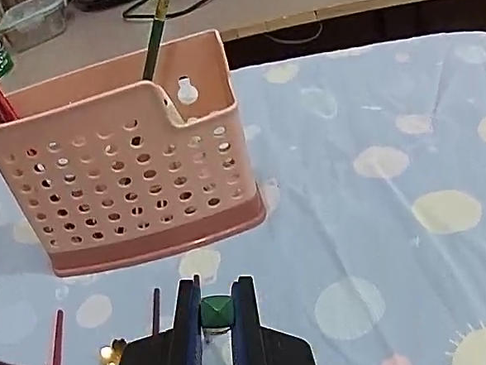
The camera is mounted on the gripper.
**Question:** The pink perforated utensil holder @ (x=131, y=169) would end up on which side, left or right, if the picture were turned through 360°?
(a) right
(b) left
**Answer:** (b)

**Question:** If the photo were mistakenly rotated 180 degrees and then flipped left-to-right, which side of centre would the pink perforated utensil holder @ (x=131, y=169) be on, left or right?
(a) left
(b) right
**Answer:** (a)

